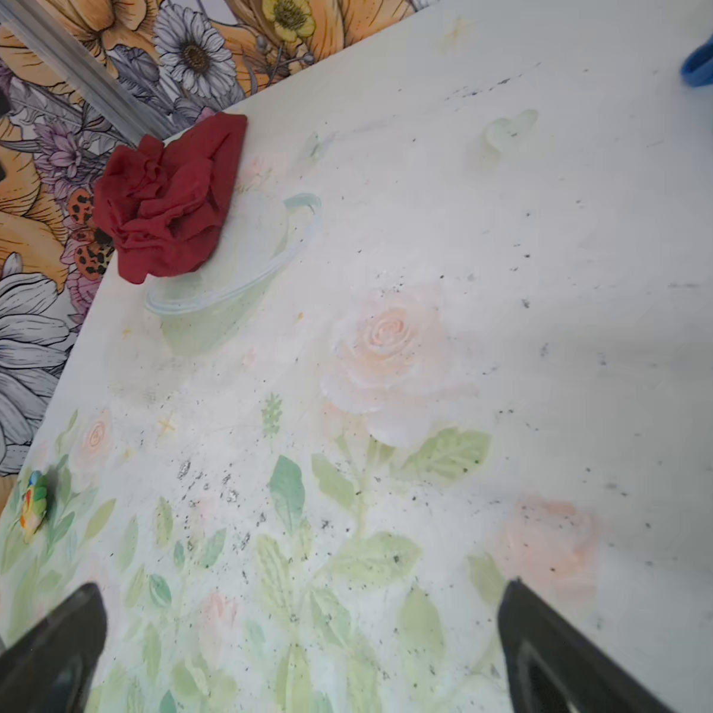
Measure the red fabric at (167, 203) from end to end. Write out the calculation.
True size ≈ 17.7 cm
Endpoints: (96, 227), (235, 182)
Apparent size = √((235 - 96)² + (227 - 182)²) = 146 px
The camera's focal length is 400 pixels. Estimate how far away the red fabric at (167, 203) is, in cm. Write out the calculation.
Depth = focal length × true size / apparent size = 400 × 17.7 / 146 = 48.5 cm
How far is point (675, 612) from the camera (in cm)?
16.0
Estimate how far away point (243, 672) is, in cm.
26.3
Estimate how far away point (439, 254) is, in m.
0.283
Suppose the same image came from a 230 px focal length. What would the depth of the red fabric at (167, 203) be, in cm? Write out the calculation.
Depth = focal length × true size / apparent size = 230 × 17.7 / 146 = 27.9 cm
